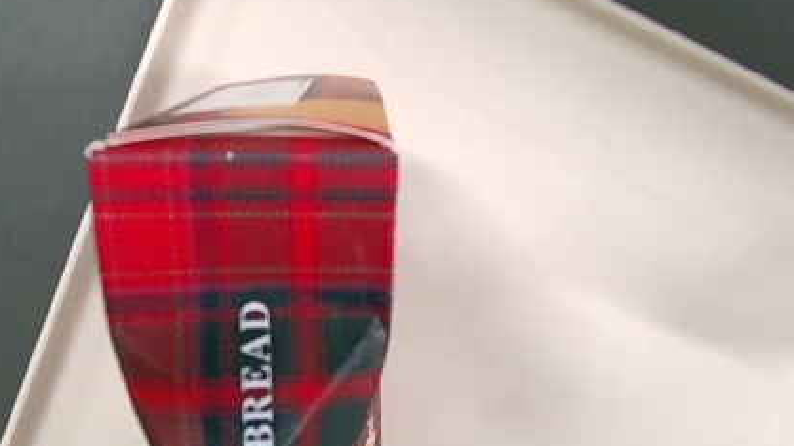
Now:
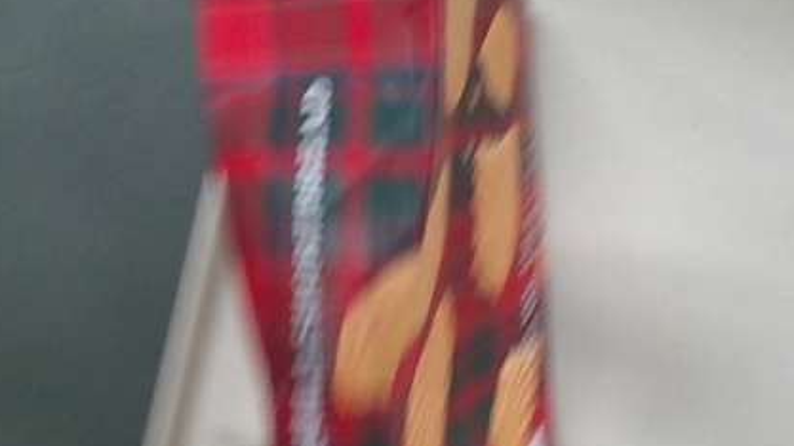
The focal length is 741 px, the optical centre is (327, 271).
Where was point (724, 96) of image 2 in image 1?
[552, 116]
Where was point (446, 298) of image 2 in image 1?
moved
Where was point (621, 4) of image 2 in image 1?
[481, 27]
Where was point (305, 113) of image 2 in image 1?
moved
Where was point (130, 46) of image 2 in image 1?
out of view
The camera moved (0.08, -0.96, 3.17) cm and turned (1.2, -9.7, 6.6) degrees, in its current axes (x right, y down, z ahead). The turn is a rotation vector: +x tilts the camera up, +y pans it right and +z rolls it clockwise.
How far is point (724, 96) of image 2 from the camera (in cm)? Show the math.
Same point in image 1: (552, 116)
Lens distortion: small
With the camera's turn undone = (552, 116) rotated by (-1.2, 9.7, -6.6) degrees = (676, 88)
Parallax in x = 676 - 724 = -48 px
Pixels from centre = 676 - 327 = 349 px
Depth = (focal length * move right - pixels from centre * move ahead) / parallax = (741 * 0.08 - 349 * 3.17) / (-48) = (59.28 - 1106.33) / (-48) = -1047.05 / (-48) = 21.8 cm
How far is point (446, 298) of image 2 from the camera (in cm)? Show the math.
Same point in image 1: it moved, so can't triangulate
Estimated depth ~ 15.0 cm
